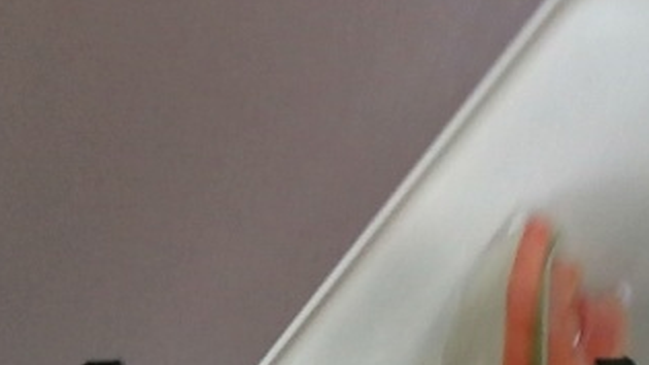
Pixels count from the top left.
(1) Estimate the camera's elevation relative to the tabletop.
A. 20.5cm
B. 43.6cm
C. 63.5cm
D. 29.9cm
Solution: D
